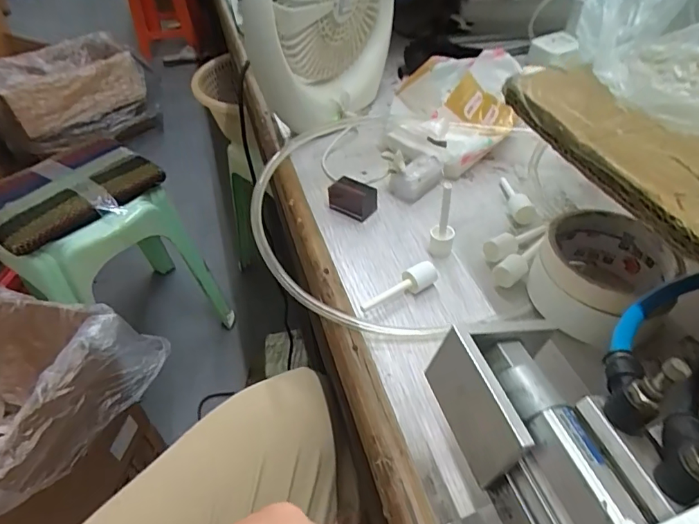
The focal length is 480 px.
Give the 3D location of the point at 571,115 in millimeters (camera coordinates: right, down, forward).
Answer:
(124, -82, 268)

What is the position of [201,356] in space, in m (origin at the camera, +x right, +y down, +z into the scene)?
(-0.406, 0.259, 1.311)

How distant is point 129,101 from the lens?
1831mm

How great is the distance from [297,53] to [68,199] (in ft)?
2.081

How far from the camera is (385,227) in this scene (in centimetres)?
41.6

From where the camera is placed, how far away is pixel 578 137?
245 mm

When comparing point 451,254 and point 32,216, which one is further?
point 32,216

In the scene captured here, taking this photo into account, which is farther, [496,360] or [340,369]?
[340,369]

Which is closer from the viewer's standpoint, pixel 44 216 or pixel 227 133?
pixel 44 216

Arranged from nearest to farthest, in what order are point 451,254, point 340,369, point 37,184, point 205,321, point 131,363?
point 340,369 < point 451,254 < point 131,363 < point 37,184 < point 205,321

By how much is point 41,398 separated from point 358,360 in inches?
18.66

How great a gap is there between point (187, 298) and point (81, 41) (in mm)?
1158

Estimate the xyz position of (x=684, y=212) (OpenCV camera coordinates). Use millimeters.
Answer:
(138, -20, 198)

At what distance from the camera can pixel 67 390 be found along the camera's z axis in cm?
60.5

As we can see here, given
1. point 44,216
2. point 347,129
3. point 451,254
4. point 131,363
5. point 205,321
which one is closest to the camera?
point 451,254

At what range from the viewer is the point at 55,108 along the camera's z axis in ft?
5.832

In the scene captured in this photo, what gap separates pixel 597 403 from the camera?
0.185 metres

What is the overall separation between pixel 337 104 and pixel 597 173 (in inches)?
13.19

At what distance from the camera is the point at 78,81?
1.692 m

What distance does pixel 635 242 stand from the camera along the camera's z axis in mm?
341

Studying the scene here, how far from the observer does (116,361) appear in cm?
69.5

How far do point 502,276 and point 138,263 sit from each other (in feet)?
4.054

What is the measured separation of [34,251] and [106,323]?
0.935ft
